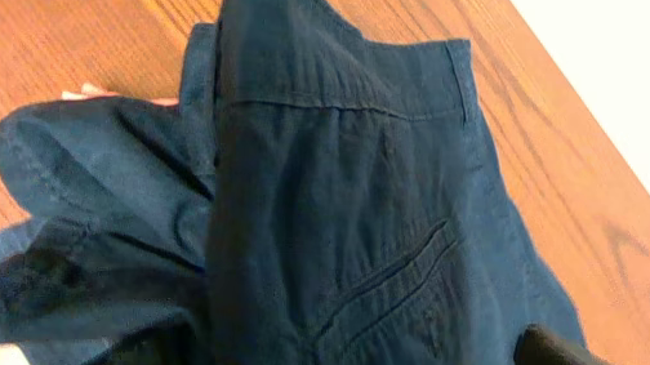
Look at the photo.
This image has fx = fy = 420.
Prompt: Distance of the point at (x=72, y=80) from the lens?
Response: 271 mm.

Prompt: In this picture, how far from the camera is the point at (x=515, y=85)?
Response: 442 mm.

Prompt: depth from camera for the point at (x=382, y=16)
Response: 397 mm.

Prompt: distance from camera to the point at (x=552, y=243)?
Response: 396 mm.

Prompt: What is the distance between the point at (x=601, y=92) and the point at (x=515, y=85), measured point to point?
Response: 97 mm.

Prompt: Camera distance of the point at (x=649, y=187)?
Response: 456 mm.

